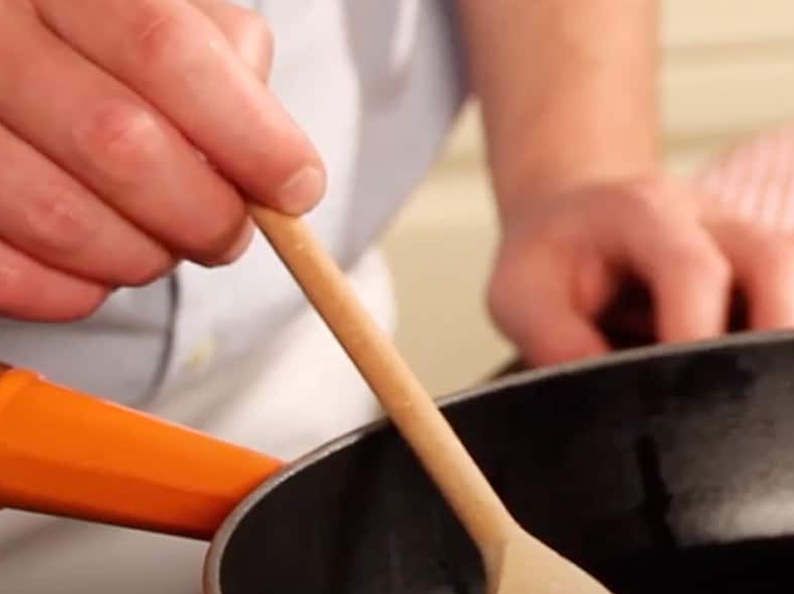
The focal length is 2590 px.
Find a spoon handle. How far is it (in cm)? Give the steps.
Position in the image: (389, 380)
Edges: (256, 205), (503, 541)
Span in the image = √((503 - 256)² + (541 - 205)²) = 417 px
True span ≈ 12.5 cm
Depth = focal length × true span / span in the image = 2590 × 12.5 / 417 = 77.6 cm
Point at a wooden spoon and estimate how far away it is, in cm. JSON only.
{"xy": [527, 585], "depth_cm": 77.5}
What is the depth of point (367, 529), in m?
0.84
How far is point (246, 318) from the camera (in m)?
1.12
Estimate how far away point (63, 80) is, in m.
0.77
